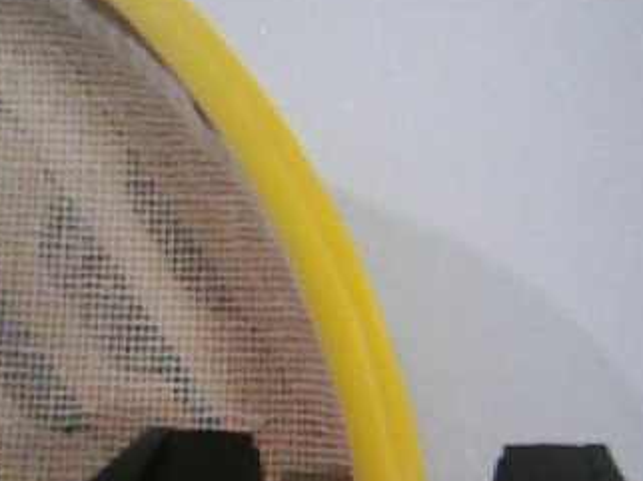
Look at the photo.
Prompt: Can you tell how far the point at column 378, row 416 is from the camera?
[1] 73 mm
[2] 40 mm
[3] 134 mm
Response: [3] 134 mm

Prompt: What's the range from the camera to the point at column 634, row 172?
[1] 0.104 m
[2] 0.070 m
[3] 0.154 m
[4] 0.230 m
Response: [4] 0.230 m

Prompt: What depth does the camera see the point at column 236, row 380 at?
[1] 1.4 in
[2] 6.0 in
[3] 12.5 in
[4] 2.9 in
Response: [2] 6.0 in

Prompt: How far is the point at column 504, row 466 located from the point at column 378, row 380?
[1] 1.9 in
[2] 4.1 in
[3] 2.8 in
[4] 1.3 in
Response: [4] 1.3 in

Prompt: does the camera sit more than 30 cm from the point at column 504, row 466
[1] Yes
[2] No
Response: [2] No

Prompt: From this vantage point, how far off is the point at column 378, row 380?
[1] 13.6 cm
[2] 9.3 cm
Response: [1] 13.6 cm

